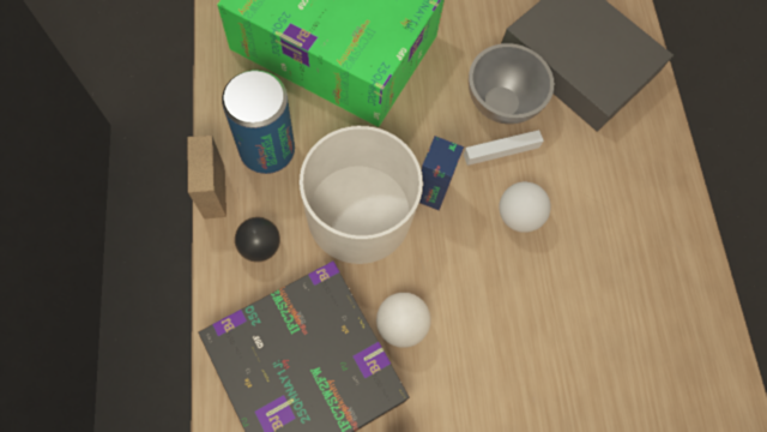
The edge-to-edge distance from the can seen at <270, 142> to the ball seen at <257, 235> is 6.2 centimetres.
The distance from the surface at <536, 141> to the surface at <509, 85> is 8.7 centimetres.
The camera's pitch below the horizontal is 69°.
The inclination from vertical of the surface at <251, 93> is 90°.
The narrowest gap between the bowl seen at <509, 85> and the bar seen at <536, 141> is 1.4 centimetres.
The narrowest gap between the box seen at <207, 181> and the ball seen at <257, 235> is 2.8 centimetres.
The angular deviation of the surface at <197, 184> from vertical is 89°.
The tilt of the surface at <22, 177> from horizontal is 90°.
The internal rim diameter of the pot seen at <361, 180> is 11.8 centimetres.
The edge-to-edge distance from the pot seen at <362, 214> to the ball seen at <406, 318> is 4.8 centimetres.
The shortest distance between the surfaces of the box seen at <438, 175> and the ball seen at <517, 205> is 5.9 centimetres.
